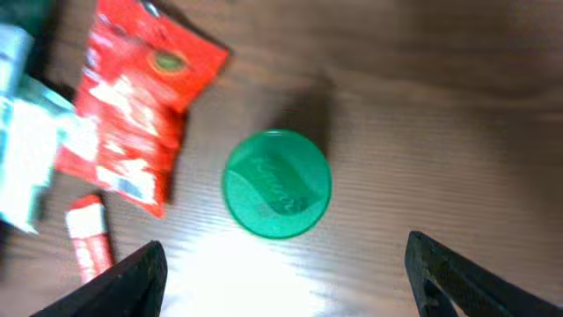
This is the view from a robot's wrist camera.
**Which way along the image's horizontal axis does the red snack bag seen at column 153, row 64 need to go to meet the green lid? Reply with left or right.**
right

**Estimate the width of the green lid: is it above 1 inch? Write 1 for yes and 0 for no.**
1

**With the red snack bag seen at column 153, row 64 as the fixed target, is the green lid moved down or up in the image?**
up

